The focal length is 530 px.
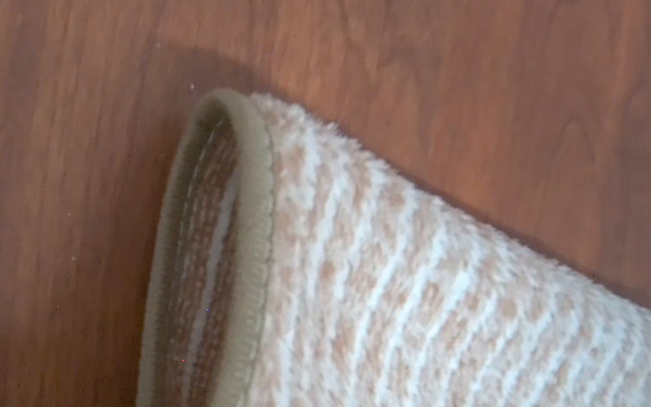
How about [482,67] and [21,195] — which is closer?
[21,195]

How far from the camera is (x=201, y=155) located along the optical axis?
0.12m

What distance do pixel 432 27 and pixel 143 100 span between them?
0.09 metres

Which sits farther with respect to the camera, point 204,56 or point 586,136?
point 586,136

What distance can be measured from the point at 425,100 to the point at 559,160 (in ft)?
0.22

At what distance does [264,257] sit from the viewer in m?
0.11

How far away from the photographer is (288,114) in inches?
5.45

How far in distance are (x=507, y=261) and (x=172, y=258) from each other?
0.11 metres

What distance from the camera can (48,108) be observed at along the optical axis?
10.3 centimetres

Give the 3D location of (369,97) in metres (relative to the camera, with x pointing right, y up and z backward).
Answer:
(0.009, 0.026, -0.161)

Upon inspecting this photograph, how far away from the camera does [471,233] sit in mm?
179

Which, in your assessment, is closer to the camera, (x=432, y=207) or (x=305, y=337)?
(x=305, y=337)

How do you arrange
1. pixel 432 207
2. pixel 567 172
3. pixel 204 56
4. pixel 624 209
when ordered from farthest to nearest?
pixel 624 209, pixel 567 172, pixel 432 207, pixel 204 56

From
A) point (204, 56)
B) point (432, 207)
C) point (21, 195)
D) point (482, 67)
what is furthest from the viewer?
point (482, 67)

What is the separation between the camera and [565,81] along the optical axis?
0.715 feet

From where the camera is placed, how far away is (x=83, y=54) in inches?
4.27

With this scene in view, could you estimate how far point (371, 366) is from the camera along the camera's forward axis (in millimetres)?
145

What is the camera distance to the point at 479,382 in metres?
0.17

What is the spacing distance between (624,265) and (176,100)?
194 millimetres

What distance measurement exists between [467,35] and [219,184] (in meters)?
0.10

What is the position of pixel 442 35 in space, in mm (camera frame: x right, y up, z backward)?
(30, 44, -179)

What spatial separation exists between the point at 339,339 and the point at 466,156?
74 millimetres

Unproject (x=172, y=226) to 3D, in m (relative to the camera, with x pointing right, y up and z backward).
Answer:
(-0.035, -0.005, -0.118)
